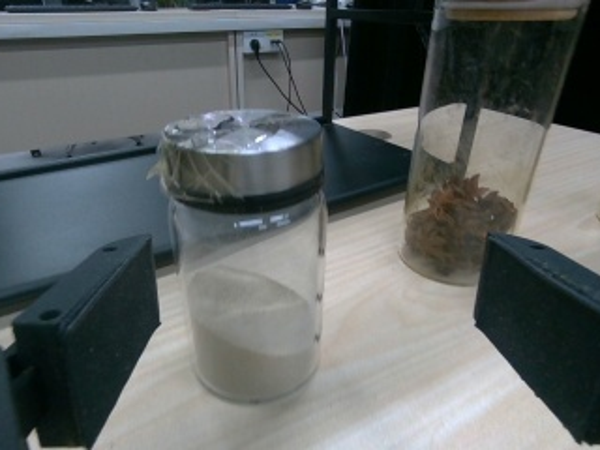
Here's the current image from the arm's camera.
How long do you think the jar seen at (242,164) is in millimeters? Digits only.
112

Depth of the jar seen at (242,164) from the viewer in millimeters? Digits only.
117

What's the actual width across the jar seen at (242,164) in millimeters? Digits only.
52

